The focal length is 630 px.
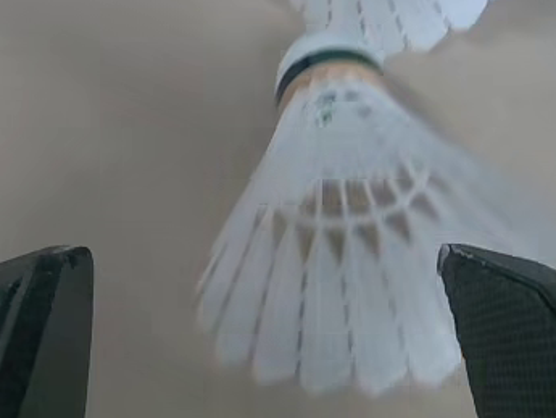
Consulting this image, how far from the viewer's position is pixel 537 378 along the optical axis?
7.7 centimetres

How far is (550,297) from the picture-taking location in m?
0.079

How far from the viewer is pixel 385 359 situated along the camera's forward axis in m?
0.129

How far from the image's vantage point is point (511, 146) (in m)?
0.163

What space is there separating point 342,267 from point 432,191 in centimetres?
2.7

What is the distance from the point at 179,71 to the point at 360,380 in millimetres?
84

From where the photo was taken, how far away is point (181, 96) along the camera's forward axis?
0.154 meters

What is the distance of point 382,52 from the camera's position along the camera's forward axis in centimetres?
17.1

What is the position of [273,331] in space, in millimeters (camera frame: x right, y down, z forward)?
(-1, 25, 130)

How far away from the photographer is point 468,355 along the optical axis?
0.310ft

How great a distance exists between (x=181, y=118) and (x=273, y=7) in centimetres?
4.6

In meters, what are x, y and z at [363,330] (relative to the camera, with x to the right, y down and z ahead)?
(0.017, 0.025, 0.133)

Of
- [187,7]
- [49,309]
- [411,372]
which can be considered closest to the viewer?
[49,309]

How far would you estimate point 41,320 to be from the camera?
69mm

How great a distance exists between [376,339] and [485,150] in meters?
0.058

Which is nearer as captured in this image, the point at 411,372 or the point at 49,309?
the point at 49,309

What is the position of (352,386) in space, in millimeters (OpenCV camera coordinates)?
(14, 34, 124)

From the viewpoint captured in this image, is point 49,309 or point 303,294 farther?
point 303,294

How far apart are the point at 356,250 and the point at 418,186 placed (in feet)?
0.066

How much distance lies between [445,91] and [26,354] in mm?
134

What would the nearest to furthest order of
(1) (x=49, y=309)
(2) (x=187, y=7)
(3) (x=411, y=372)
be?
(1) (x=49, y=309)
(3) (x=411, y=372)
(2) (x=187, y=7)

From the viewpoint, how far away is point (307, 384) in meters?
0.123
